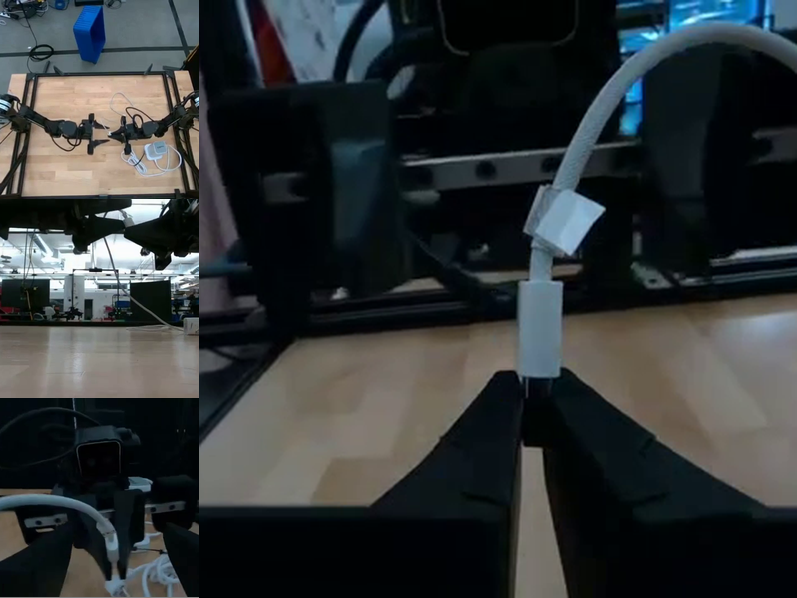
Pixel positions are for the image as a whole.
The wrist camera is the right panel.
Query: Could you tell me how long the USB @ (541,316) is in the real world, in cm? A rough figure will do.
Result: Roughly 2 centimeters.
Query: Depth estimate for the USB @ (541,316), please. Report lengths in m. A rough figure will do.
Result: Roughly 0.10 meters.
